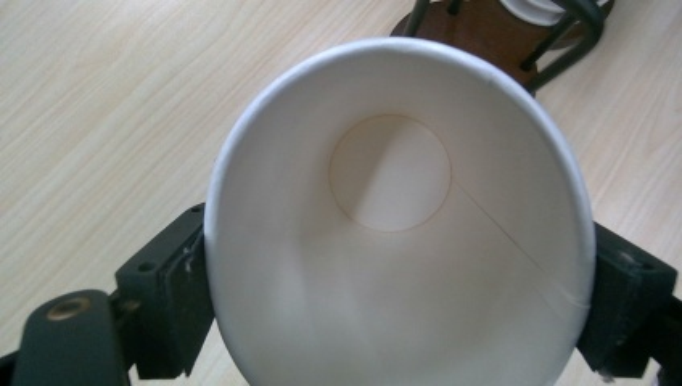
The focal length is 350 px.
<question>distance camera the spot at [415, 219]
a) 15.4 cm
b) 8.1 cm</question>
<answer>a</answer>
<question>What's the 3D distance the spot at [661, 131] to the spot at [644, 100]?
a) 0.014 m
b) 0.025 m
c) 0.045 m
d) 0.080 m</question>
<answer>b</answer>
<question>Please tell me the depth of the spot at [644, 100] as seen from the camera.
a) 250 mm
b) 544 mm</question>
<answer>a</answer>
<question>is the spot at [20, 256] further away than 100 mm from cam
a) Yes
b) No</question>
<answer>a</answer>
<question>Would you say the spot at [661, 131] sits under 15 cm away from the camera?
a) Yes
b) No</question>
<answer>b</answer>
